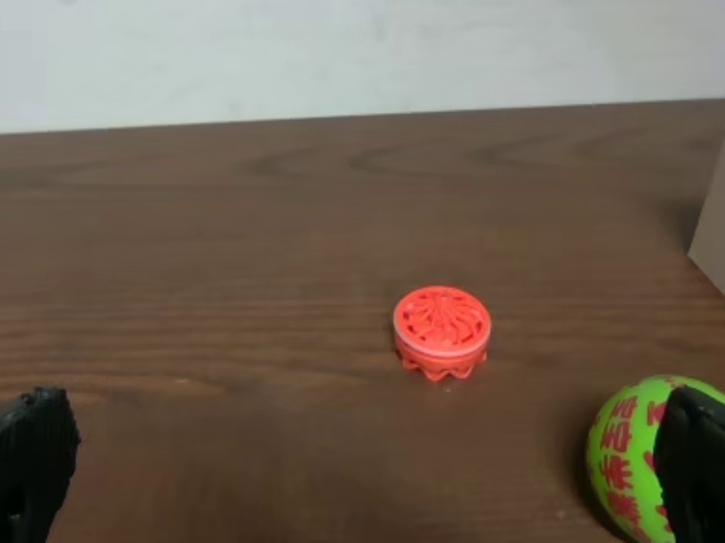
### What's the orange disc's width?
Edge to edge, the orange disc spans 5.0 centimetres.

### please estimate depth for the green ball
The photo places the green ball at a depth of 23.2 centimetres.

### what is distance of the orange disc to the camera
Relative to the camera, the orange disc sits at a depth of 33.3 centimetres.

